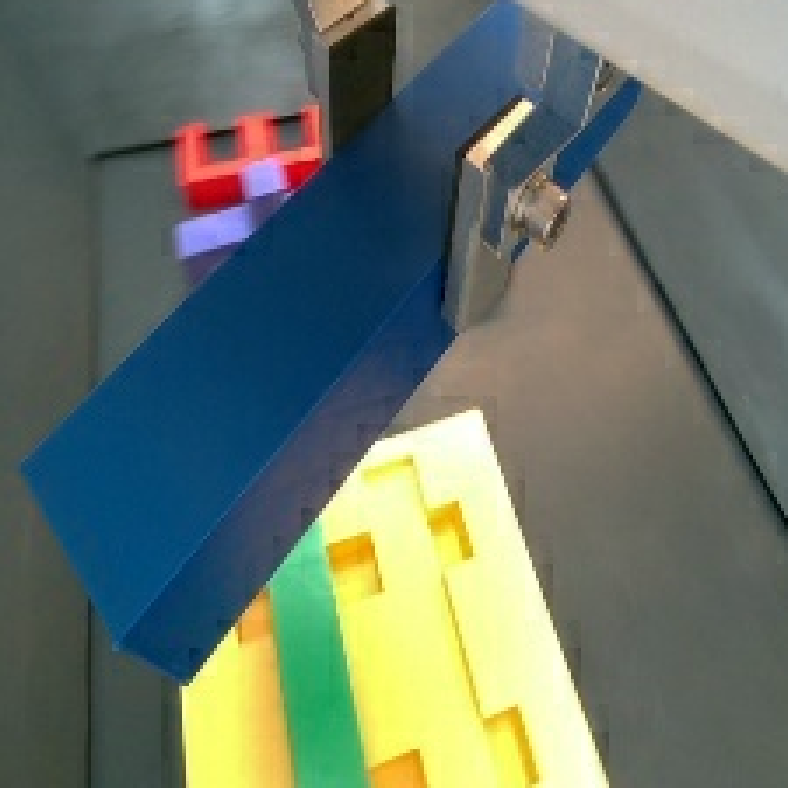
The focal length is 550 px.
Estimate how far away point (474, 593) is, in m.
0.355
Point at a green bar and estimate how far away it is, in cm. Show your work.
Pixel: (302, 681)
Opposite edges: (278, 663), (340, 655)
Size in pixels = √((340 − 278)² + (663 − 655)²) = 63 px
Physical size ≈ 3.5 cm
Depth = focal length × physical size / size in pixels = 550 × 3.5 / 63 = 30.6 cm
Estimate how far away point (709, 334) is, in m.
0.502
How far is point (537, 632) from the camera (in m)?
0.346
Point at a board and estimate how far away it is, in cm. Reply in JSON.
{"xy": [516, 646], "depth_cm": 34.2}
